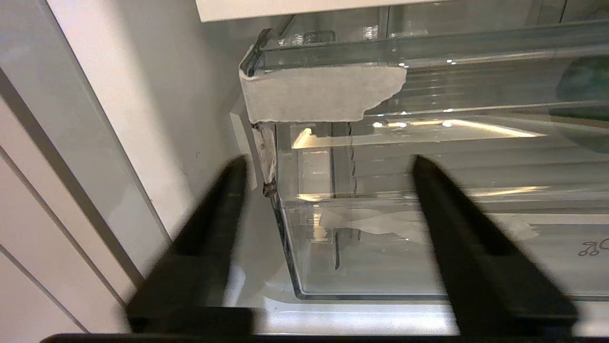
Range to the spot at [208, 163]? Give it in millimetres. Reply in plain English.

Looks like 171 millimeters.

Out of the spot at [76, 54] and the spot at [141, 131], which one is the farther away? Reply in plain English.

I'd go with the spot at [141, 131].

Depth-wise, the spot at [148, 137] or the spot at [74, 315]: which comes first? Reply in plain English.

The spot at [148, 137], by the look of it.

